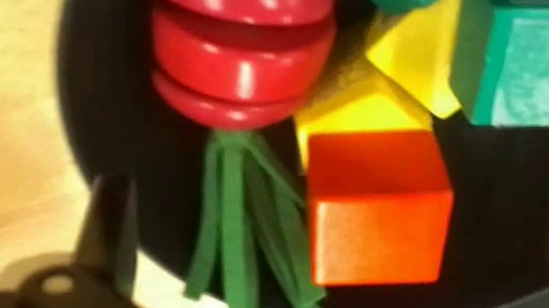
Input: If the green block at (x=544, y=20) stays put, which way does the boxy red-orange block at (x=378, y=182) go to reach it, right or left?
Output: right
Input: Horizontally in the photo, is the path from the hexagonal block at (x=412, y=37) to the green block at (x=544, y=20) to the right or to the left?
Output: right
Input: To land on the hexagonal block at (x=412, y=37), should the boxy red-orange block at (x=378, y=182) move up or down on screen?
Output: up
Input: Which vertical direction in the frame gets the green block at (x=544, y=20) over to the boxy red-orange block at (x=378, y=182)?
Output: down
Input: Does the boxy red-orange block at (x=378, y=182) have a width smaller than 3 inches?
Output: yep
